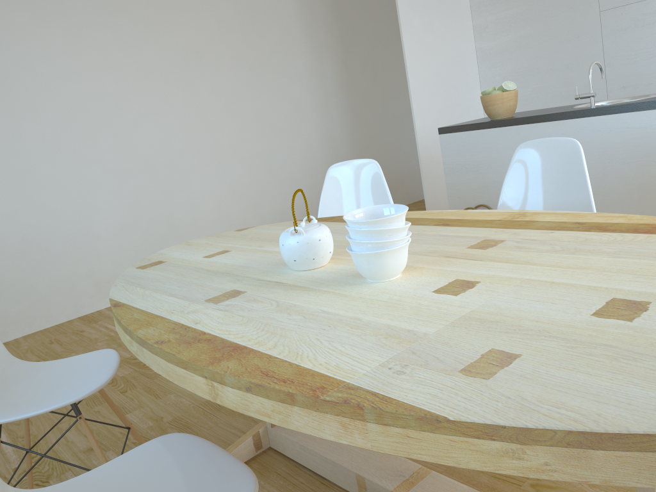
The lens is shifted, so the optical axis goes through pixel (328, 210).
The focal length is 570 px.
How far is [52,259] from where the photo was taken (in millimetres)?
4064

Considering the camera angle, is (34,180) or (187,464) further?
(34,180)

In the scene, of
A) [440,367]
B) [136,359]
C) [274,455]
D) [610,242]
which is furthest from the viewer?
[136,359]

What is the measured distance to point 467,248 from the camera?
57.3 inches

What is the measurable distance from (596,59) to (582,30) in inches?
9.7

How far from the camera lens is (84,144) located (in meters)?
4.20

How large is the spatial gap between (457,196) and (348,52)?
119 inches

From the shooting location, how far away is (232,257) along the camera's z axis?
1839 millimetres

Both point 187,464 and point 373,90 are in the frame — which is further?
point 373,90

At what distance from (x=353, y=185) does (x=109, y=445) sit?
4.98ft

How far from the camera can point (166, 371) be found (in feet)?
3.67

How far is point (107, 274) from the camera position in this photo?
4315 millimetres

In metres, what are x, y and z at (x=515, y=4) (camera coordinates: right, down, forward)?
(1.56, -1.71, 4.71)

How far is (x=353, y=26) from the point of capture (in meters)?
5.96

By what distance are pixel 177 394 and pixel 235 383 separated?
1836 millimetres

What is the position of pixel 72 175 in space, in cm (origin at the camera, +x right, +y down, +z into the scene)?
(-187, -26, 415)

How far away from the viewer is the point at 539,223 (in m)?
1.58

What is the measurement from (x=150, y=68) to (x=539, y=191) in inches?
134

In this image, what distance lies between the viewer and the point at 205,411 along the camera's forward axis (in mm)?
2385

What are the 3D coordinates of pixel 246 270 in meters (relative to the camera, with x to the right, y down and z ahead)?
(-0.23, 0.17, 1.63)

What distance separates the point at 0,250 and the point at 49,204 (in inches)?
17.3

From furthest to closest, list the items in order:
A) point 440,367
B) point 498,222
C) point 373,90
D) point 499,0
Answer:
point 373,90
point 499,0
point 498,222
point 440,367

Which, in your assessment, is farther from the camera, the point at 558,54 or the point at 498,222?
the point at 558,54
